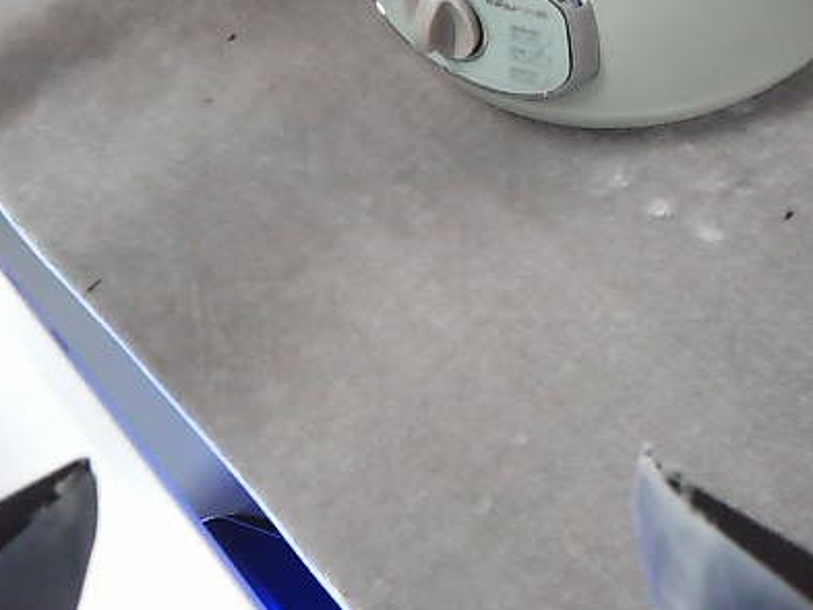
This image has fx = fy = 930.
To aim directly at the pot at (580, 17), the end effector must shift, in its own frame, up.
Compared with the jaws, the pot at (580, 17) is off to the right.
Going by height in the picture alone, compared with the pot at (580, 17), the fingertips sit lower.
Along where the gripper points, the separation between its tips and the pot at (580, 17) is 26.4 cm.
